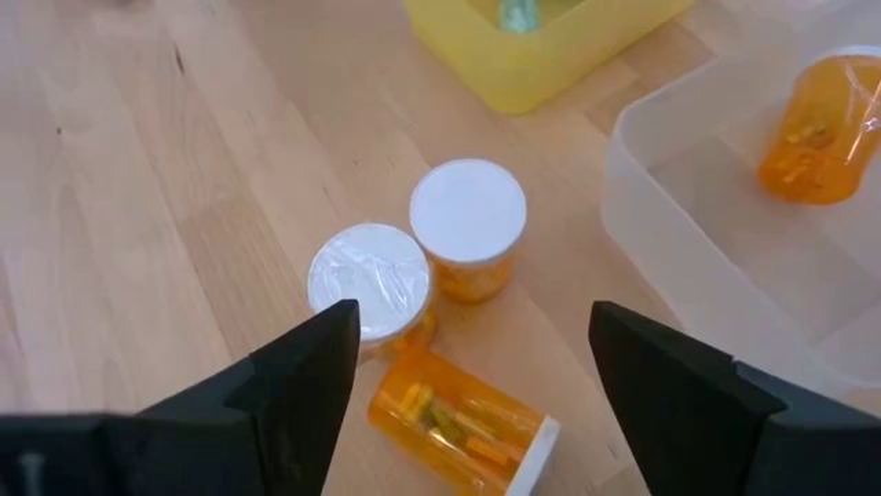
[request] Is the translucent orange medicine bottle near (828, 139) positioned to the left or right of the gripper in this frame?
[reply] right
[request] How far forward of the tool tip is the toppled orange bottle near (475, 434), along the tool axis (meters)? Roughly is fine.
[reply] 0.04
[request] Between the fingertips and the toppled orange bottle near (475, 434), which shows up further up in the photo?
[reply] the fingertips
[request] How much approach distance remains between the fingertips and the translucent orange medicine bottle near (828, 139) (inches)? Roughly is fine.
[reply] 5
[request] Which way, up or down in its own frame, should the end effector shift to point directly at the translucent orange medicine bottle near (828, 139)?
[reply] up
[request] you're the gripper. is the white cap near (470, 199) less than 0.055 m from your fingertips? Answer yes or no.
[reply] no
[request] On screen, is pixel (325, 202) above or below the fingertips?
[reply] above
